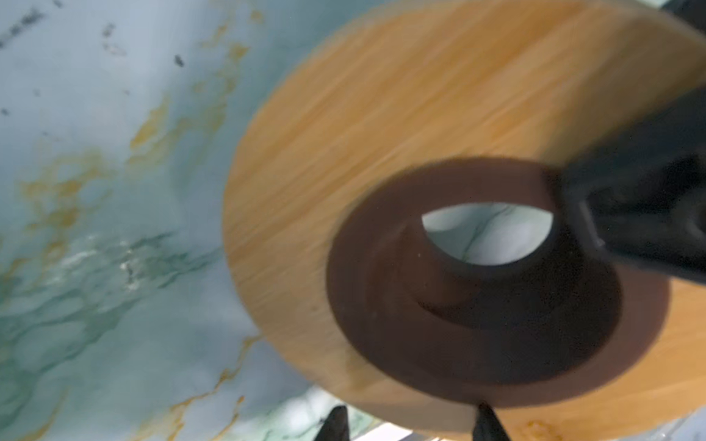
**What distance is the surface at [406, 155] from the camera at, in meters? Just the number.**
0.063

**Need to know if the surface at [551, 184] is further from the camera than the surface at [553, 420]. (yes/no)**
no

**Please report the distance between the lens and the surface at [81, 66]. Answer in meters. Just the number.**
0.078

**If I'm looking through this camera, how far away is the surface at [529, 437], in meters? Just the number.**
0.095

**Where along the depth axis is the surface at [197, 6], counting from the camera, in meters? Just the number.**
0.078

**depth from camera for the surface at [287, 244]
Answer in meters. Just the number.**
0.078

